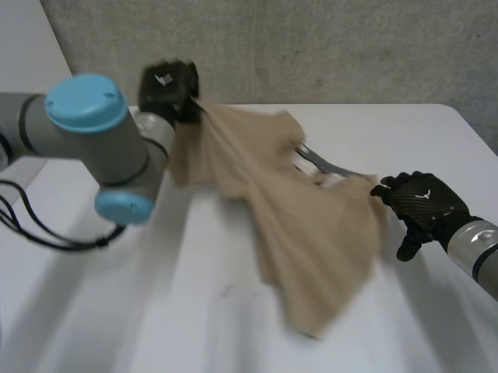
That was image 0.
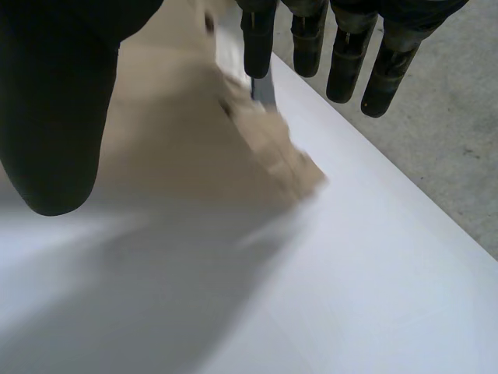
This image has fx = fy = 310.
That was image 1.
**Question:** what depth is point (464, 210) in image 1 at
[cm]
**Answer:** 58.8

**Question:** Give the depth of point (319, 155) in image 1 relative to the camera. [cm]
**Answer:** 49.5

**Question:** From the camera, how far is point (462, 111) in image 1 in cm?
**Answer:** 55.3

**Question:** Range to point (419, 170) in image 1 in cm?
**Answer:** 61.5

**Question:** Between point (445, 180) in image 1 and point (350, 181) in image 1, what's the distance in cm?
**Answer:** 24.5

